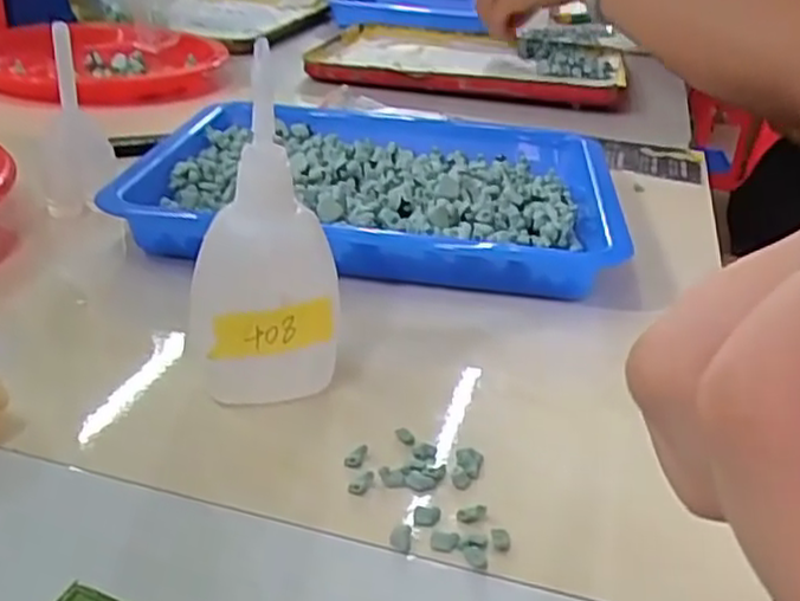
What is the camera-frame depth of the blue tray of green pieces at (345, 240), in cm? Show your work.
Edges: (97, 192), (633, 250)
Actual size across the line of sight ≈ 25.4 cm
Size in the image = √((633 − 97)² + (250 − 192)²) = 539 px
Focal length ≈ 830 px
Depth = focal length × actual size / size in the image = 830 × 25.4 / 539 = 39.1 cm
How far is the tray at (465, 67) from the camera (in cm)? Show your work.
Edges: (307, 51), (628, 83)
Actual size across the line of sight ≈ 27.6 cm
Size in the image = √((628 − 307)² + (83 − 51)²) = 323 px
Depth = focal length × actual size / size in the image = 830 × 27.6 / 323 = 70.9 cm
